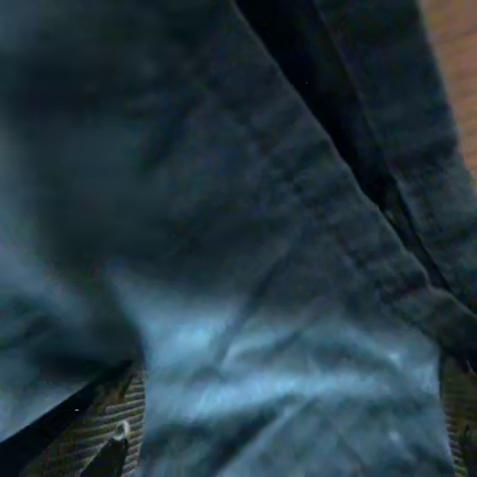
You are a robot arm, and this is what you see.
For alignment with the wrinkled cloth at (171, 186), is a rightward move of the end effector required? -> No
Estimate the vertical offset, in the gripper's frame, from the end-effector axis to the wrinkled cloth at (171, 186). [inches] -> 1.6 up
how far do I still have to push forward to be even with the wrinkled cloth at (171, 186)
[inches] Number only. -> 0.8
